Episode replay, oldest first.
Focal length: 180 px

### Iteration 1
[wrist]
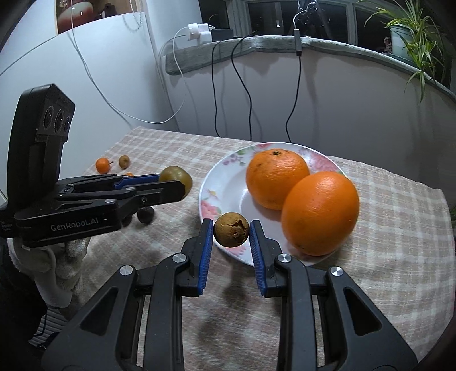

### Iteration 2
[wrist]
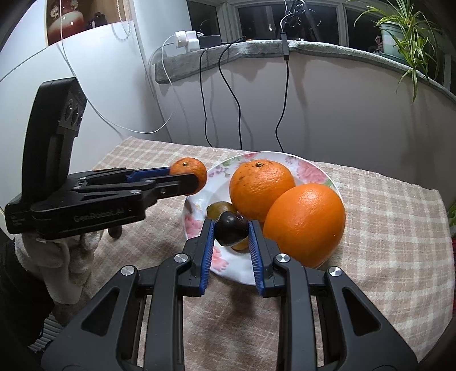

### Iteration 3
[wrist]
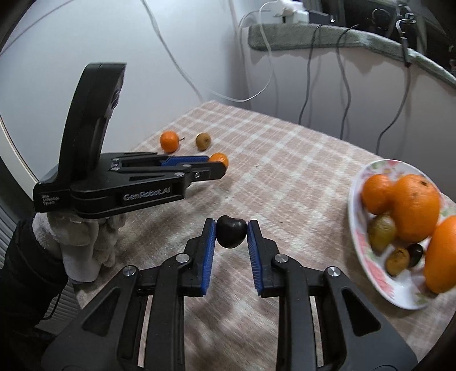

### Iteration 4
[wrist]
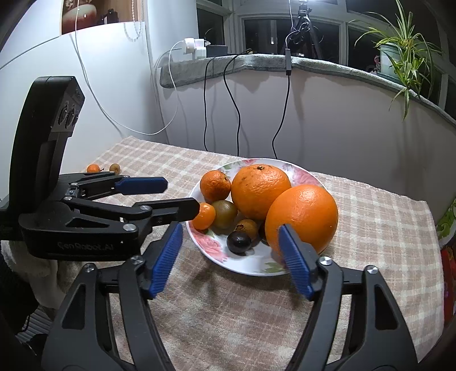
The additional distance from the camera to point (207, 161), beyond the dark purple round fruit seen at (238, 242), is 17.1 centimeters.
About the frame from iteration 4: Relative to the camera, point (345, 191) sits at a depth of 23.9 centimeters.
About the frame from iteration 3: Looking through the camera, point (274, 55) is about 37.2 centimeters away.
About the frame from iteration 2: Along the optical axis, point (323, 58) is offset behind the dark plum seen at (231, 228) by 15.4 centimeters.
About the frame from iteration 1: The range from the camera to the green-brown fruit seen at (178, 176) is 14.9 centimeters.
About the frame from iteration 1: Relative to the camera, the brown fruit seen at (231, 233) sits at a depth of 11.1 centimeters.
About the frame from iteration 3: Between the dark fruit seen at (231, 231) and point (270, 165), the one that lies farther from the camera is point (270, 165).
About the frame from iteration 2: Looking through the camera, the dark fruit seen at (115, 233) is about 20.3 centimeters away.
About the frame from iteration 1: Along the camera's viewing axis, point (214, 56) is 38.1 centimeters out.
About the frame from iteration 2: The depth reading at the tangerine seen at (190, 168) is 16.3 centimeters.
